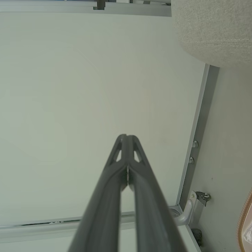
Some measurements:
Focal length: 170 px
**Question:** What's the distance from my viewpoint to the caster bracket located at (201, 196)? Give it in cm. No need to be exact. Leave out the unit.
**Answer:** 85

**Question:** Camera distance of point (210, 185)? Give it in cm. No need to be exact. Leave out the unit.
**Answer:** 81

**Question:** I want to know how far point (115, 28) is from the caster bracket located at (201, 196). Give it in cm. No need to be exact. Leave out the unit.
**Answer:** 85

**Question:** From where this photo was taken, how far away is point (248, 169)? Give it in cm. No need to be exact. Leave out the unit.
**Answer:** 60

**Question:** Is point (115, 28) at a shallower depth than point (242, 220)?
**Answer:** No.

